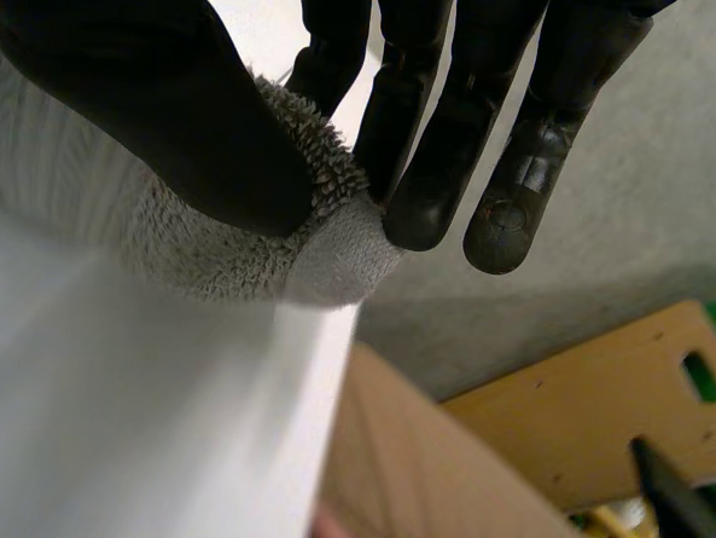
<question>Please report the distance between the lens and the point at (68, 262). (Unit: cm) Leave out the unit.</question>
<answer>17.2</answer>
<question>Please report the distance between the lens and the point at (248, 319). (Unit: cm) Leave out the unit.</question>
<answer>23.1</answer>
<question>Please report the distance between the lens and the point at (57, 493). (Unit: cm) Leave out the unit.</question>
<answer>14.9</answer>
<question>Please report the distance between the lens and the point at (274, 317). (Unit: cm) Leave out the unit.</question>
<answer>24.5</answer>
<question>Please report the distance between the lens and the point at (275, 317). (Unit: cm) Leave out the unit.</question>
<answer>24.6</answer>
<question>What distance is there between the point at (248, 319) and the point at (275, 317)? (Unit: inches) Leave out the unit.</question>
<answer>0.7</answer>
